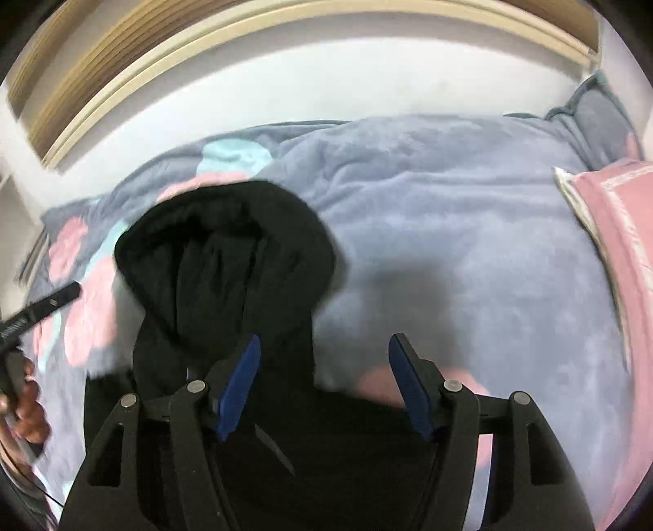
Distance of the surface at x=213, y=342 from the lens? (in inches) About 9.0 in
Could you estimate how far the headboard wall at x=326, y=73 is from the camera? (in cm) About 31.3 cm
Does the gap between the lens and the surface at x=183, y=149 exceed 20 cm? Yes
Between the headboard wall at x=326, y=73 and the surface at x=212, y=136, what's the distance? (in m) About 0.254 m
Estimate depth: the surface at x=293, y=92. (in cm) About 34.4 cm
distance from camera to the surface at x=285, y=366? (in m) About 0.216 m
